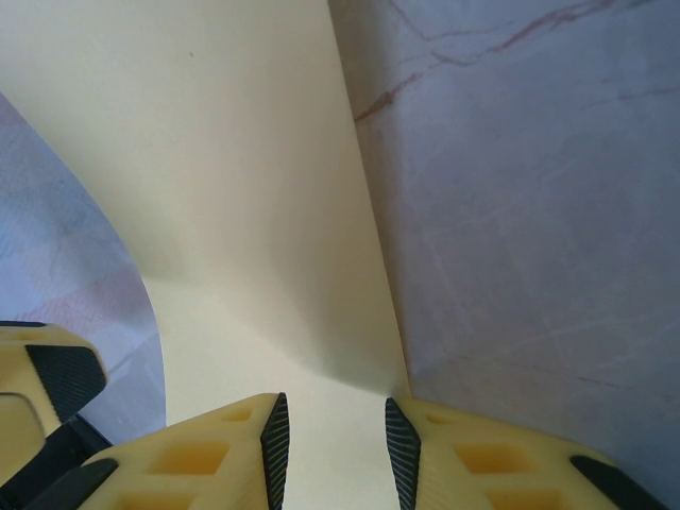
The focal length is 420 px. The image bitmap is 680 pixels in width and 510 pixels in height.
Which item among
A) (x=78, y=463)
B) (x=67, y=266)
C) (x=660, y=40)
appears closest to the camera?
(x=660, y=40)

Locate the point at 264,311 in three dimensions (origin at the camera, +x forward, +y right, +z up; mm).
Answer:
(104, -18, -14)

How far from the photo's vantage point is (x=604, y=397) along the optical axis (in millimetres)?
60

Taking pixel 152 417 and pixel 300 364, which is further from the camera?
pixel 152 417

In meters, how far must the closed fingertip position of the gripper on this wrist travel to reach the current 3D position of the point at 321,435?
0.023

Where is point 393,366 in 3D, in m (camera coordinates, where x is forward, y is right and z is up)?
(0.083, 0.012, -0.022)

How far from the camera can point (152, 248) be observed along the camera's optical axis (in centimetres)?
13.0

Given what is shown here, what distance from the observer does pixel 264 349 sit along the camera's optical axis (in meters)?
0.112

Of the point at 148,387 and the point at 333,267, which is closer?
the point at 333,267

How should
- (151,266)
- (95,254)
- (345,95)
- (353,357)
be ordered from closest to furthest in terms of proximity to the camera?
(345,95)
(353,357)
(151,266)
(95,254)

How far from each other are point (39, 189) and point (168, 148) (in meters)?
0.122

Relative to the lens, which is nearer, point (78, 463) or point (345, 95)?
point (345, 95)

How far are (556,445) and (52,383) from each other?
0.146 m

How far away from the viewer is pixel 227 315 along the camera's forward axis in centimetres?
11.6

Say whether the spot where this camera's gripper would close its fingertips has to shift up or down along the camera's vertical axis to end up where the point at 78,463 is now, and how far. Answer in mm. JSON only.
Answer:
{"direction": "down", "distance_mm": 162}

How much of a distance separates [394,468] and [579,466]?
0.040m

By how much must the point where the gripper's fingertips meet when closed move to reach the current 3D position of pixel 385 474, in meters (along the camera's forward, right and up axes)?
(0.007, 0.011, -0.017)

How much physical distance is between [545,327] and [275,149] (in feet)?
0.177

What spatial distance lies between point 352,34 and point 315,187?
2.6cm

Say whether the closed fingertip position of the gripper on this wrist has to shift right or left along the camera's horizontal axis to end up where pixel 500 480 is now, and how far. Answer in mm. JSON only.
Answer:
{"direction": "right", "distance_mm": 21}

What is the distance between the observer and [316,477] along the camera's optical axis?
0.123m

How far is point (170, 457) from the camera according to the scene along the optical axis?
2.65 inches

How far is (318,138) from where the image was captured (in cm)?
7.0

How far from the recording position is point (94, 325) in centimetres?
22.2

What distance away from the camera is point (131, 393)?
23.5cm

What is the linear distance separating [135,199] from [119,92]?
3.2cm

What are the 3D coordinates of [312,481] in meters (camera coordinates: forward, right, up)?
(0.125, -0.007, -0.068)
